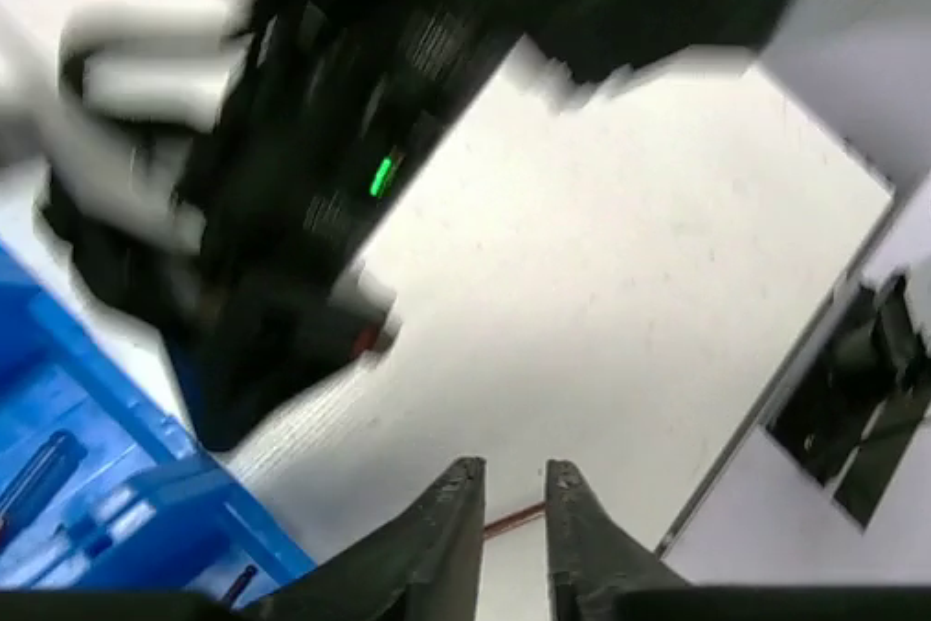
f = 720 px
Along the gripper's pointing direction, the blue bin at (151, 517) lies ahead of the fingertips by 3 inches.
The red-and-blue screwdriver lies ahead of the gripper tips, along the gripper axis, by 6 inches.
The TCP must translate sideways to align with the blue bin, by 7 inches left.
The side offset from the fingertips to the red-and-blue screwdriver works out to 11 inches left.
